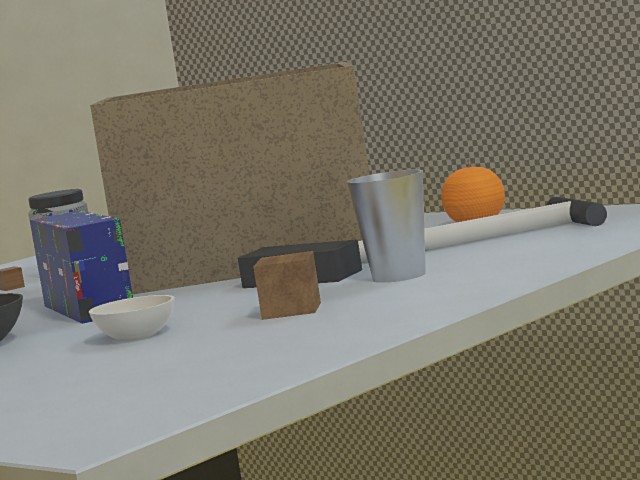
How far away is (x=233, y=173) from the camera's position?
72.14 inches

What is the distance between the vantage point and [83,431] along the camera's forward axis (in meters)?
1.211

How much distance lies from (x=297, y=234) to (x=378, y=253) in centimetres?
20.1

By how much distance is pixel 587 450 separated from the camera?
221.4 cm

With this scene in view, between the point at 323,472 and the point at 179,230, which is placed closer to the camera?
the point at 179,230

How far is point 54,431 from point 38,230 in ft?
2.007

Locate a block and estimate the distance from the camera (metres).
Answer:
(11, 278), 2.033 metres

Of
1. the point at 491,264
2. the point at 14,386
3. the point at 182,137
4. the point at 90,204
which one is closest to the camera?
the point at 14,386

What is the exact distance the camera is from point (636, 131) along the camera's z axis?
6.775ft

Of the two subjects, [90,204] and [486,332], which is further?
[90,204]

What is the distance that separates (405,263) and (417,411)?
77.6 cm

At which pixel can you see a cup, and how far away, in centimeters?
[391, 223], 165.0 centimeters

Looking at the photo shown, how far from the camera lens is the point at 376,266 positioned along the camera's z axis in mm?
1671

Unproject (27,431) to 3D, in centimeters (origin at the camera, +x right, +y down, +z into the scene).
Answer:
(-22.4, 14.7, 123.9)

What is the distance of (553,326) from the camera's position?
2210 millimetres

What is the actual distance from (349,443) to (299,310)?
3.219 ft

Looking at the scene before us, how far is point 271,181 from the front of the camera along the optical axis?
1.835 m

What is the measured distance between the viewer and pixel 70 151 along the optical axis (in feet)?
17.251

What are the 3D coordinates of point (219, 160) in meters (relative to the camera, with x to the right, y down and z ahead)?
(-0.114, -0.090, 1.830)
